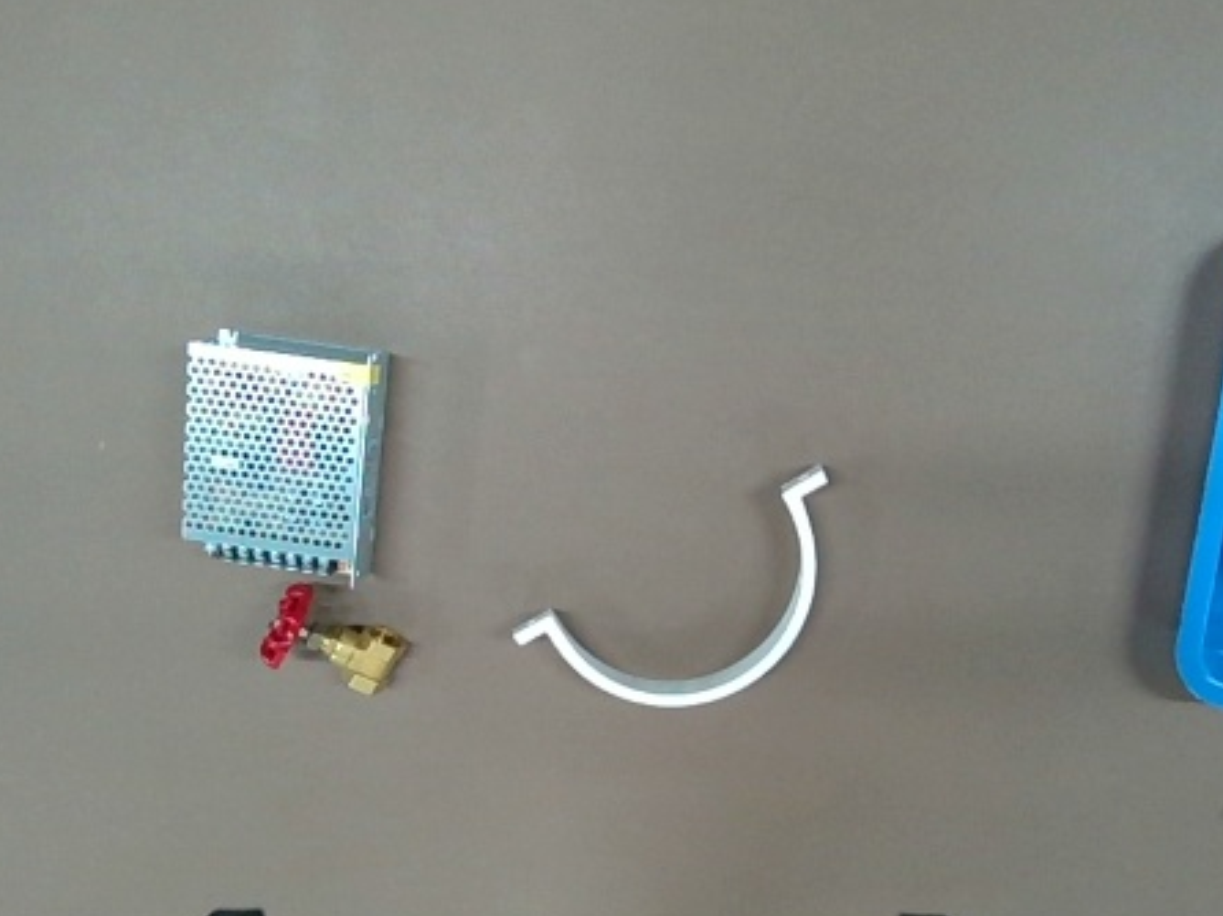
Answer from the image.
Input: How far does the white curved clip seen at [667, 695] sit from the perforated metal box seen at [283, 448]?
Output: Approx. 25.4 cm
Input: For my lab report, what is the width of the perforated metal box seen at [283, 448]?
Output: Approx. 10.5 cm
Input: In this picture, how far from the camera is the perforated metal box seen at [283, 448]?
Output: Approx. 57.6 cm
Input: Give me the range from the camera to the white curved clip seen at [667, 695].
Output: Approx. 61.6 cm
